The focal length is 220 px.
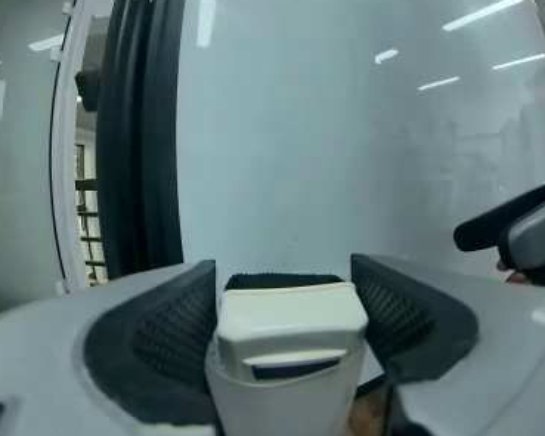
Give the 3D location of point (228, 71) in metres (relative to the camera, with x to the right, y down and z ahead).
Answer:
(-0.026, -0.080, 0.104)

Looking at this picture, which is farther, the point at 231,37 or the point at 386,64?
the point at 386,64

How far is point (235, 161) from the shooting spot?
0.117 metres

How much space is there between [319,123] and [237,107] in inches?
2.05

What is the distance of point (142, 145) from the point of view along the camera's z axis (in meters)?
0.097

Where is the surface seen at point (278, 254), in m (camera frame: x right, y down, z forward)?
(0.003, 0.022, 0.137)

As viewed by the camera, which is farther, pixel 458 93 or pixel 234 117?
pixel 458 93

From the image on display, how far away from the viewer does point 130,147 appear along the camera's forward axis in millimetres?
93

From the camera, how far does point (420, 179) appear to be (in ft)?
0.528

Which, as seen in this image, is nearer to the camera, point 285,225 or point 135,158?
point 135,158

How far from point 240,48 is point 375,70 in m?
0.101

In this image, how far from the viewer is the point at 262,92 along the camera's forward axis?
0.112m

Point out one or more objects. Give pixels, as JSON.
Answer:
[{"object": "box", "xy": [278, 429]}, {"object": "eraser", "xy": [290, 322]}]

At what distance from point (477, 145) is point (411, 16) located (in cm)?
15.5

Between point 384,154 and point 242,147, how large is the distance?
0.334 ft

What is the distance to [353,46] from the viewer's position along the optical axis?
120 mm

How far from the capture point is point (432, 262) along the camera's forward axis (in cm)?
18.7

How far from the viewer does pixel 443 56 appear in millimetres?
145
